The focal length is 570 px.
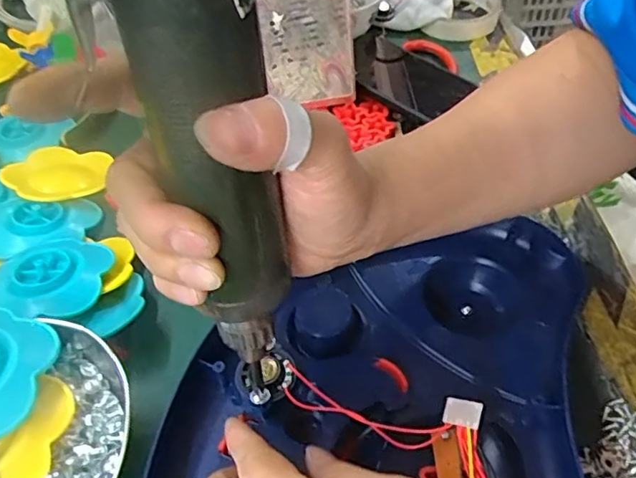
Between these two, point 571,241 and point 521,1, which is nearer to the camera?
point 571,241

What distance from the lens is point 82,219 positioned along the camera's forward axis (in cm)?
42.0

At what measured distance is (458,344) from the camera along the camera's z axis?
0.315 m

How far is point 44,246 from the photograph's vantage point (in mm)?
380

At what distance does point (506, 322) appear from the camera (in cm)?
32.3

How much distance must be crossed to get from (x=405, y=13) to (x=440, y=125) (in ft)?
1.146

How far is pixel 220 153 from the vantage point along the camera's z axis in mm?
163

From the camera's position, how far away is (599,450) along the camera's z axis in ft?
0.990

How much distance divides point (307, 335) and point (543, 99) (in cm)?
16.9

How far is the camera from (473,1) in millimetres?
612

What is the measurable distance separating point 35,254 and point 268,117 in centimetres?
26.0

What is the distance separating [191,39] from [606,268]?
1.061ft

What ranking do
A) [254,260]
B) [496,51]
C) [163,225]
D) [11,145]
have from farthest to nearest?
[496,51]
[11,145]
[254,260]
[163,225]

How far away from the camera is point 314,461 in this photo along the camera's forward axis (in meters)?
0.249

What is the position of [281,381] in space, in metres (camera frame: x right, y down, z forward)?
(-0.018, 0.072, 0.287)

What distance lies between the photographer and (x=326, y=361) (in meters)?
0.301

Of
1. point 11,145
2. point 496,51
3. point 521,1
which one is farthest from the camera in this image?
point 521,1

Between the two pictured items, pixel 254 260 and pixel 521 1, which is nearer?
pixel 254 260

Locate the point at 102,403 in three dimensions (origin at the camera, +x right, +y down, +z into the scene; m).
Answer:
(-0.111, 0.085, 0.293)

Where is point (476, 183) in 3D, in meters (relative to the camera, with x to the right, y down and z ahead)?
(0.075, -0.026, 0.270)

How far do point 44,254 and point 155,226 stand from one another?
8.54 inches

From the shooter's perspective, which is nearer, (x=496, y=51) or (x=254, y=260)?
(x=254, y=260)
